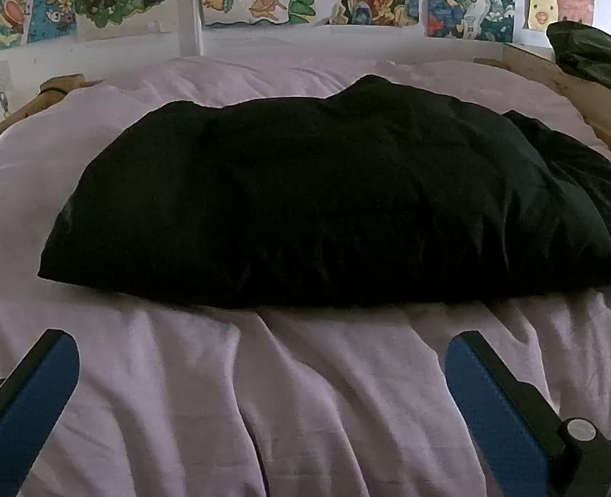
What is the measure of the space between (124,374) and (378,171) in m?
0.213

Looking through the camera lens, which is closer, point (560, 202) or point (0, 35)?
point (560, 202)

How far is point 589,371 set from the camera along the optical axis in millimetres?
274

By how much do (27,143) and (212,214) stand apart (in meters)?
0.361

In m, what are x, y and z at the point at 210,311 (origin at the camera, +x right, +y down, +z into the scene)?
(-0.063, 0.043, 0.291)

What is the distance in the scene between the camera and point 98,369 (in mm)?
252

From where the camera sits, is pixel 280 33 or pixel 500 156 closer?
pixel 500 156

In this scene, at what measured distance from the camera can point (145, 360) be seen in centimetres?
26.2

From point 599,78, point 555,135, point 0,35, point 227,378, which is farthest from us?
point 0,35

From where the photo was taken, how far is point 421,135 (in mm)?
321

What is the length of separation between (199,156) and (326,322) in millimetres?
167

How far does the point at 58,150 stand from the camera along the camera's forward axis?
45.2 cm

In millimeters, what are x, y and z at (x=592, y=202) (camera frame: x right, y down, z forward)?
(236, -31, 301)

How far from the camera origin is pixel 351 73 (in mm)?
862

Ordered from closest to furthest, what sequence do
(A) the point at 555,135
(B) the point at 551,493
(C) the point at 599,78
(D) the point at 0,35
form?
1. (B) the point at 551,493
2. (A) the point at 555,135
3. (C) the point at 599,78
4. (D) the point at 0,35

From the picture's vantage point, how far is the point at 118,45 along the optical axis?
0.868 metres

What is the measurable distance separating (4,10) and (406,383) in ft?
3.706

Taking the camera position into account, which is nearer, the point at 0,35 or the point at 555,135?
the point at 555,135

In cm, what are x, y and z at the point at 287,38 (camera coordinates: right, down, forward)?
(-3.3, -47.5, 91.9)

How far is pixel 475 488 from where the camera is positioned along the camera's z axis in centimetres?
24.3

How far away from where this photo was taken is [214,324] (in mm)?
285

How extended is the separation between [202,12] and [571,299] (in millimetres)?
897

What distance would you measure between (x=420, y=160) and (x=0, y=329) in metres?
0.324
